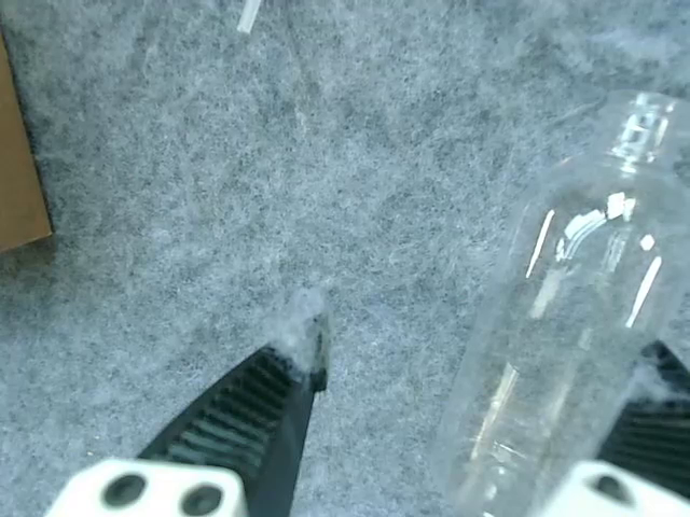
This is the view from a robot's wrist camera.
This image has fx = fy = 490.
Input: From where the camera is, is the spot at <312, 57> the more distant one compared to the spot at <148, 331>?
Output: no
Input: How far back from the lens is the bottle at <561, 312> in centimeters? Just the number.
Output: 14.4
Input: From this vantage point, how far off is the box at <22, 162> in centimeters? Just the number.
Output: 14.7
